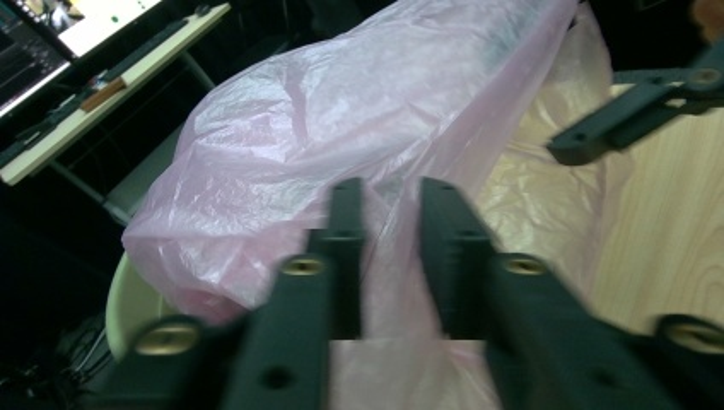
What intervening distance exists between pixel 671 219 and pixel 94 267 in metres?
1.72

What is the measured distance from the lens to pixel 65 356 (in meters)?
1.64

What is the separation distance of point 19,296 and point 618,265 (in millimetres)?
1928

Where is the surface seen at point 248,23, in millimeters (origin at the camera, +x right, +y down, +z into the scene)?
(-631, -1013, 2050)

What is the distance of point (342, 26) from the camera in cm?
144.3

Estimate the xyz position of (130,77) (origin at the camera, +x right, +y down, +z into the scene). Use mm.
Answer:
(-833, -459, 1324)

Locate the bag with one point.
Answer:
(342,110)

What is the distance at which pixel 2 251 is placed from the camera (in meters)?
1.27

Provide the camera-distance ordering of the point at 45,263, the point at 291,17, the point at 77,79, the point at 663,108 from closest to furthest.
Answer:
the point at 663,108
the point at 45,263
the point at 77,79
the point at 291,17

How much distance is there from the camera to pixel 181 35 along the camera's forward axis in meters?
1.50

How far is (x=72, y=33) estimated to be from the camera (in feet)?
4.86

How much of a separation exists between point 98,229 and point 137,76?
2.636ft

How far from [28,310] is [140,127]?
90.9 cm

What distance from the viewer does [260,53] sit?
190.4 cm

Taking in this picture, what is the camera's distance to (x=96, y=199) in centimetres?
161.3

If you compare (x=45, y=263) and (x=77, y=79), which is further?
(x=77, y=79)

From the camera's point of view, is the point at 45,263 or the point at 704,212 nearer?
the point at 704,212

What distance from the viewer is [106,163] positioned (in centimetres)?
171.9
